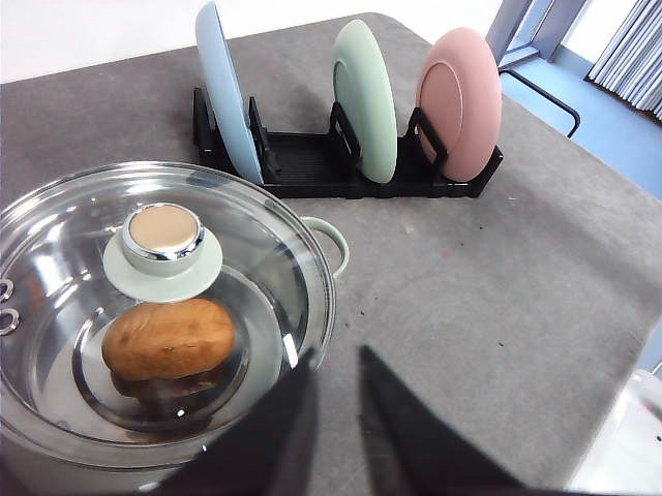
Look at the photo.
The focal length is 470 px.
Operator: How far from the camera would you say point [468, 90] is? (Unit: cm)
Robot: 56.8 centimeters.
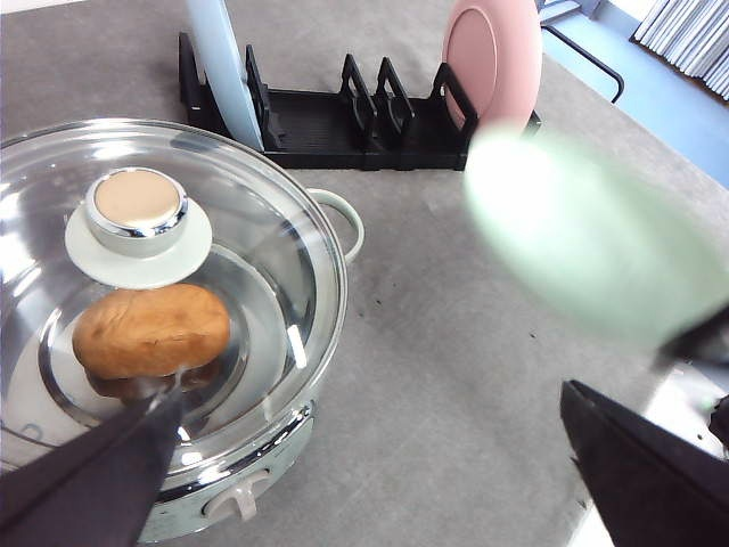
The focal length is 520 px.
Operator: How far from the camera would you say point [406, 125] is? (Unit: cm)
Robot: 61.1 centimeters.
